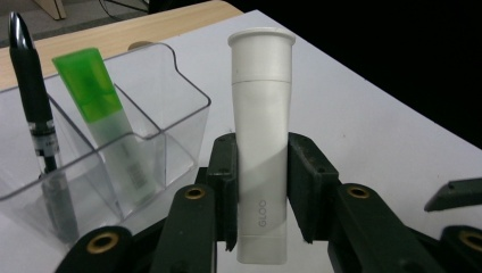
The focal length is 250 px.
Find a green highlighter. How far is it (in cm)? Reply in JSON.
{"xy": [81, 65], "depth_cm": 13.9}
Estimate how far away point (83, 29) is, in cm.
138.4
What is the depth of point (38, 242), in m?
0.177
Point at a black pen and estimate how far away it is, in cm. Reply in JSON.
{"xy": [24, 55], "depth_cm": 12.2}
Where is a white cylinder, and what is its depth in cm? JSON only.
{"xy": [262, 44], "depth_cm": 8.0}
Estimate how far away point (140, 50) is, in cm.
17.4
